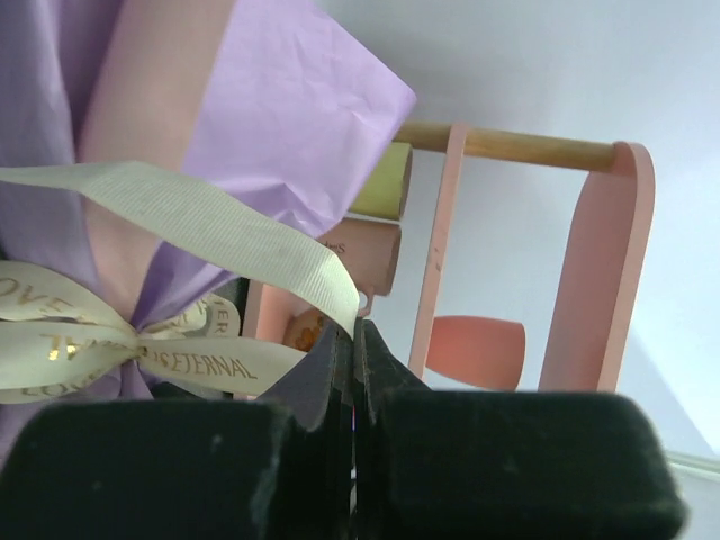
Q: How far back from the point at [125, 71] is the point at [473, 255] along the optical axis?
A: 58.8 centimeters
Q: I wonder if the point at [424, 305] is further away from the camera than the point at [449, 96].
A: No
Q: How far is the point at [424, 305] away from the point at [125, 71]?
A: 31.1 centimeters
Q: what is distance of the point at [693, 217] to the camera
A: 60.1 centimeters
